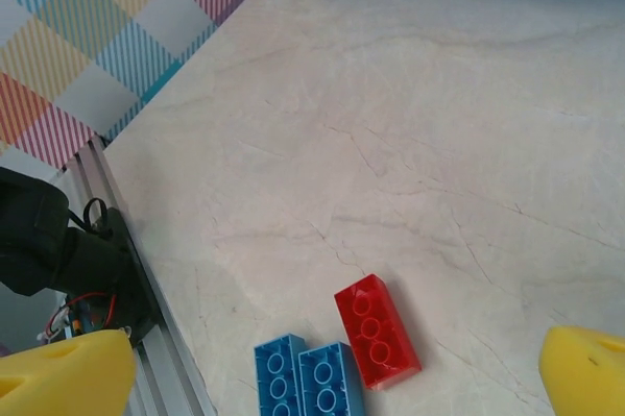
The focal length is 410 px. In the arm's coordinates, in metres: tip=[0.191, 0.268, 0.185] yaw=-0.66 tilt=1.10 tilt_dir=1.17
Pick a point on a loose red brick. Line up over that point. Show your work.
Loose red brick: pixel (377, 331)
Where the gripper would land: (481, 415)
Error right in the picture ≈ -0.052 m
Error up in the picture ≈ 0.049 m
Picture right, in the arm's axes = (cos(yaw), sin(yaw)) = (cos(-0.66), sin(-0.66)) = (0.790, -0.613)
Picture up, in the arm's axes = (-sin(yaw), cos(yaw)) = (0.613, 0.790)
Move = error right × picture right + error up × picture up = -0.052 × (0.790, -0.613) + 0.049 × (0.613, 0.790) = (-0.011, 0.071) m
Goal = tip + move = (0.191, 0.268) + (-0.011, 0.071) = (0.180, 0.339) m
Distance to move = √((-0.011)² + 0.071²) = 0.072 m
Already lined up (within 0.02 m)? 0.072 ≥ 0.02, so no
